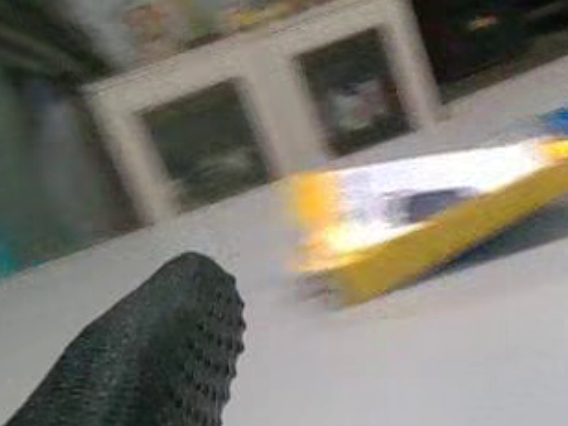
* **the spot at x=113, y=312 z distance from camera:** 8.6 cm
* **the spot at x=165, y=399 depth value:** 7.6 cm
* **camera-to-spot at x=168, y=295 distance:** 8.7 cm
